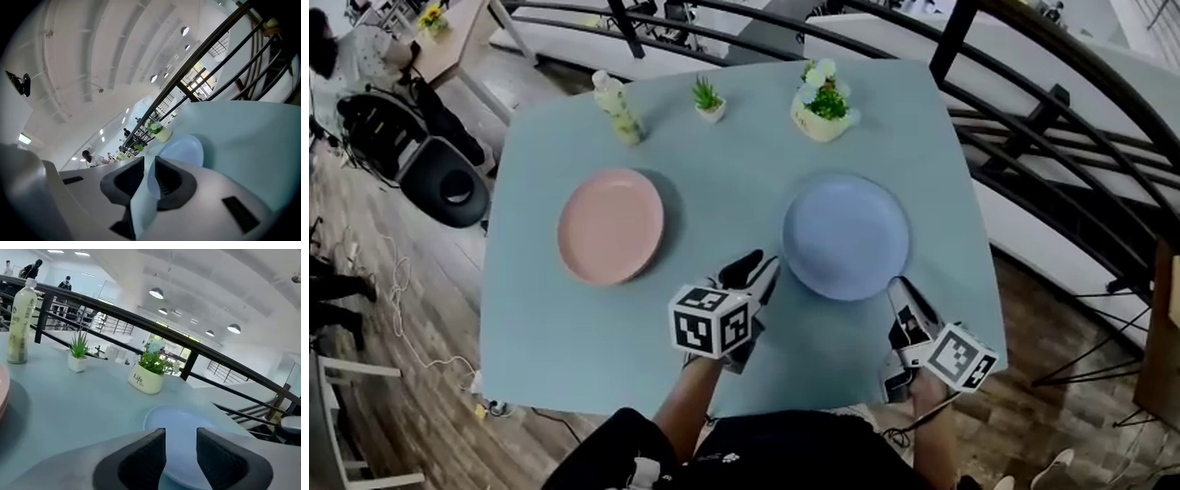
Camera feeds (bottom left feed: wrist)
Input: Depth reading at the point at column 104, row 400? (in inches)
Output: Approximately 12.6 inches.
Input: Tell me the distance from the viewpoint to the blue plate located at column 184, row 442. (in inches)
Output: The blue plate located at column 184, row 442 sits about 10.2 inches away.
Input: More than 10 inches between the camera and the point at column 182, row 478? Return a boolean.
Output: False
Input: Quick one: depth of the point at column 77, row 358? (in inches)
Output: Around 14.6 inches.
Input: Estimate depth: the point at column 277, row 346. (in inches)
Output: I'd estimate 95.1 inches.
